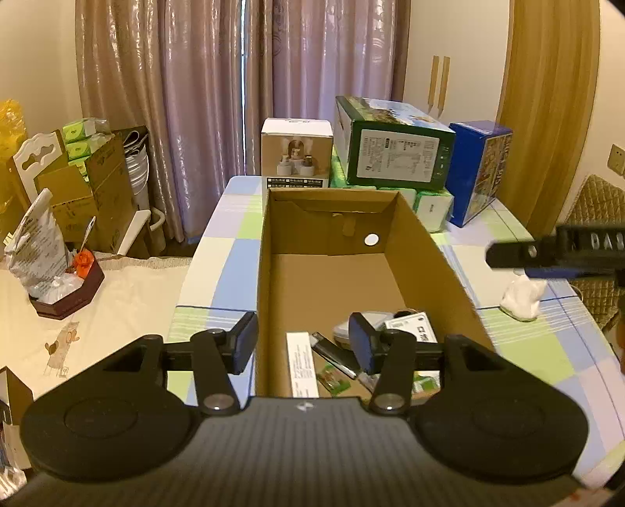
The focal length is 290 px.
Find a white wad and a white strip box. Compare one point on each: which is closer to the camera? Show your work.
White wad: pixel (522, 296), depth ≈ 39.5 cm
White strip box: pixel (300, 362), depth ≈ 30.6 cm
Depths: 30.6 < 39.5
Answer: white strip box
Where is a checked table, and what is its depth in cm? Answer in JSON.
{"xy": [231, 265], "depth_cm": 48.9}
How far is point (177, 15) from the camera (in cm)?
100.4
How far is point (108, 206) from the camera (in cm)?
94.3
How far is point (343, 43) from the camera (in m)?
1.19
